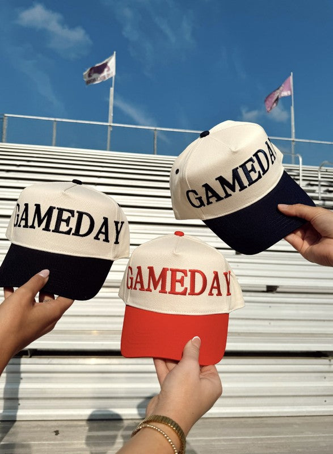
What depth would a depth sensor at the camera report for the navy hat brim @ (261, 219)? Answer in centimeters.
66.3 centimeters

